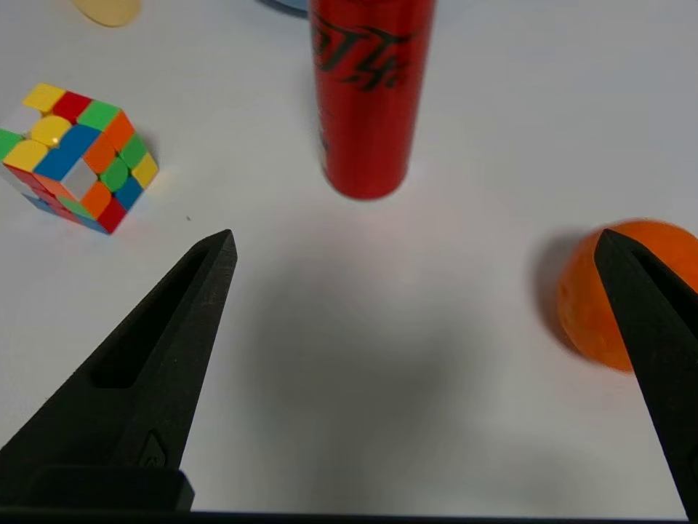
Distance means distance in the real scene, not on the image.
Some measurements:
<question>The spot at pixel (296, 325) is how far from the spot at pixel (394, 472)?</question>
<answer>They're about 3.6 in apart.</answer>
<question>Tell me the distance from the viewpoint to the spot at pixel (296, 325).</question>
<answer>The spot at pixel (296, 325) sits about 10.5 in away.</answer>
<question>Where along the depth axis is the spot at pixel (399, 50), counting from the camera?</question>
<answer>Looks like 7.7 in.</answer>
